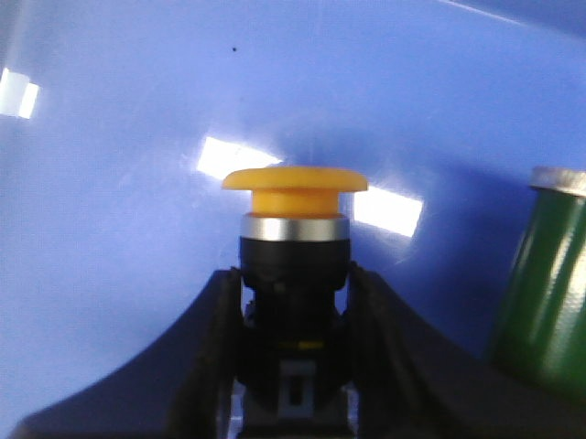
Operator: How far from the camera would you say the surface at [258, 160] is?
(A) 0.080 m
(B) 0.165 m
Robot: (B) 0.165 m
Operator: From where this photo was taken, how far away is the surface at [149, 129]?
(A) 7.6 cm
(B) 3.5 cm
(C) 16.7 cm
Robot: (C) 16.7 cm
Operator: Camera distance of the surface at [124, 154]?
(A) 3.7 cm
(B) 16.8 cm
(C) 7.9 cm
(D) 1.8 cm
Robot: (B) 16.8 cm
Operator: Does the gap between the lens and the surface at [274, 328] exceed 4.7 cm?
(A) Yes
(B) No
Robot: (A) Yes
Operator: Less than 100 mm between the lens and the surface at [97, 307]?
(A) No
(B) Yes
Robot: (A) No
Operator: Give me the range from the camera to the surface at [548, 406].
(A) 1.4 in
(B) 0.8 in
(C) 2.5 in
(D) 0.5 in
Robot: (C) 2.5 in
